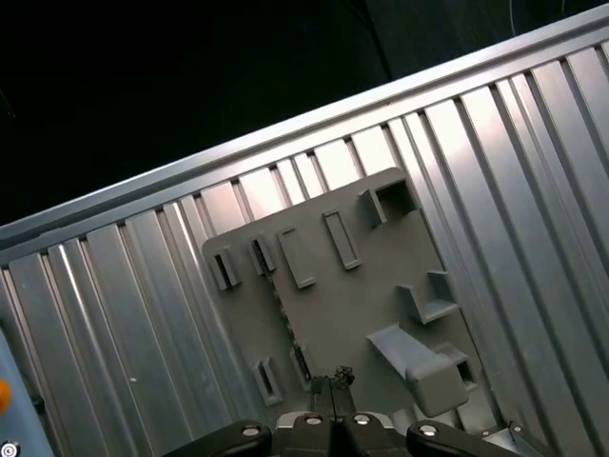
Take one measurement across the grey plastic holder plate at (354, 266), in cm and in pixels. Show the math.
True size ≈ 20.1 cm
Edges: (244, 357), (447, 277)
Size in pixels = √((447 - 244)² + (357 - 277)²) = 218 px
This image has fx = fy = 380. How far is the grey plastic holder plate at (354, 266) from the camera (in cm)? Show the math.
Depth = focal length × true size / size in pixels = 380 × 20.1 / 218 = 35.0 cm
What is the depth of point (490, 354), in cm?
36.8
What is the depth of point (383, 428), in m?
0.117
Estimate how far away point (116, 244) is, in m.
0.366
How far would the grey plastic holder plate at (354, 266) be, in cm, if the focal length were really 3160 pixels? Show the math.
Depth = focal length × true size / size in pixels = 3160 × 20.1 / 218 = 291.4 cm
